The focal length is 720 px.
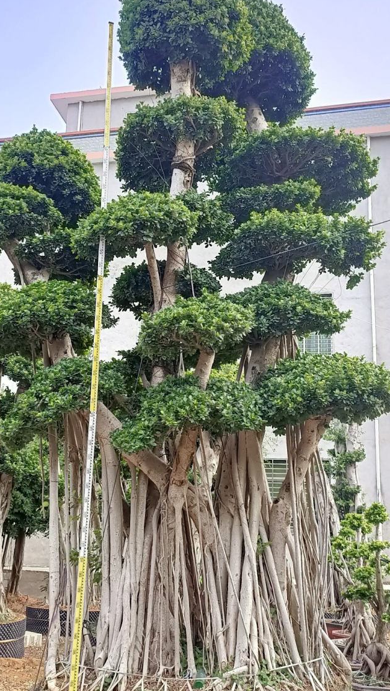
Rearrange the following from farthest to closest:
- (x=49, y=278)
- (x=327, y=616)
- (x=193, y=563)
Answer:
(x=327, y=616)
(x=49, y=278)
(x=193, y=563)

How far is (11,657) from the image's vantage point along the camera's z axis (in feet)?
27.1

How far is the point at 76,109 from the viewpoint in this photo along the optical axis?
17293 mm

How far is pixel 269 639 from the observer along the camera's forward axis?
4.82 m

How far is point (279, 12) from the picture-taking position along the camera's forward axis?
258 inches

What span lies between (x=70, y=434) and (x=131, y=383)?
0.76m

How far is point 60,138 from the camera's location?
6675 millimetres

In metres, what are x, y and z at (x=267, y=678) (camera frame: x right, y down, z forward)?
(0.47, 2.16, 4.59)

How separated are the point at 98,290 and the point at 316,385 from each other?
1.62 meters

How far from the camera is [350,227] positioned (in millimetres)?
5551

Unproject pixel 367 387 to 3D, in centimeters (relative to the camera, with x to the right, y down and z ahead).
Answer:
(110, 27, 459)

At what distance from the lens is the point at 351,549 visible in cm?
590

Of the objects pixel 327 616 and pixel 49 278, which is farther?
pixel 327 616

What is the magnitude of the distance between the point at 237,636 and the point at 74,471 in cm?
186

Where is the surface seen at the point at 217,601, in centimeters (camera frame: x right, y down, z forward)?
(16, 178, 492)

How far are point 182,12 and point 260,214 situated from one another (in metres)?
1.67

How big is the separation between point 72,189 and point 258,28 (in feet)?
7.05

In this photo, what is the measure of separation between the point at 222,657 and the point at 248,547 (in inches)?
29.5

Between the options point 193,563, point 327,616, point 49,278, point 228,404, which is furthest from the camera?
point 327,616

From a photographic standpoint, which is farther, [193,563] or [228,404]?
[193,563]

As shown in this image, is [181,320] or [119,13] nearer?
[181,320]

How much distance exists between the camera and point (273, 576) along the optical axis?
16.8 ft

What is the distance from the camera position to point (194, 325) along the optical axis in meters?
4.50
